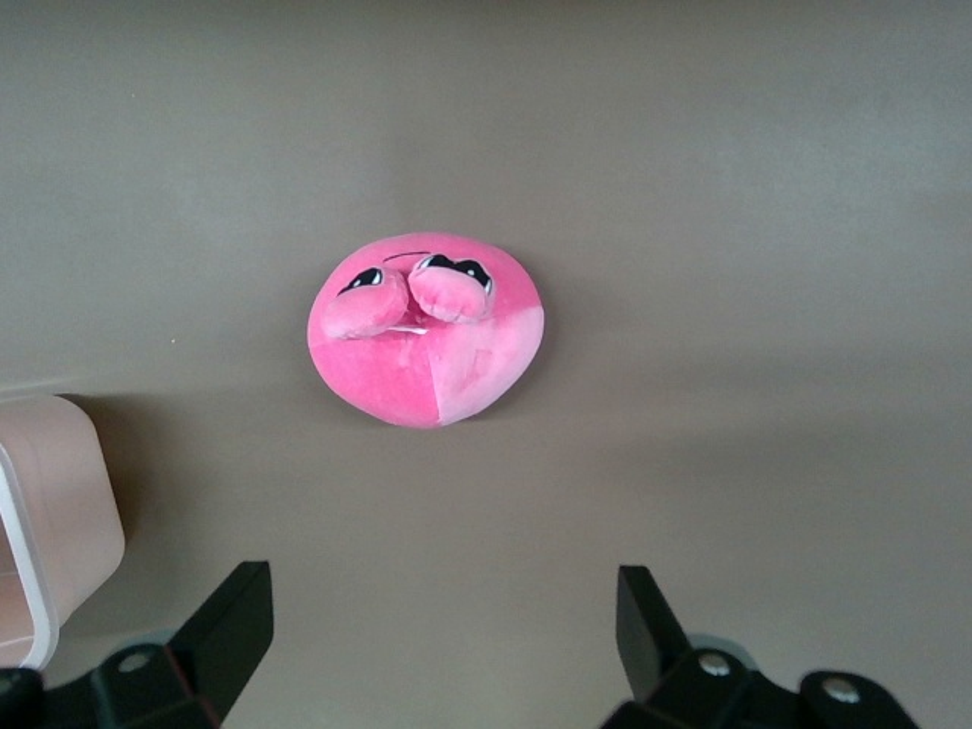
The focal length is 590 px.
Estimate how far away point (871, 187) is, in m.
0.513
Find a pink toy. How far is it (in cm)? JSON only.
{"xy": [427, 322], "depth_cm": 40.3}
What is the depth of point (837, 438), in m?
0.555
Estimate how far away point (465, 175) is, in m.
0.521
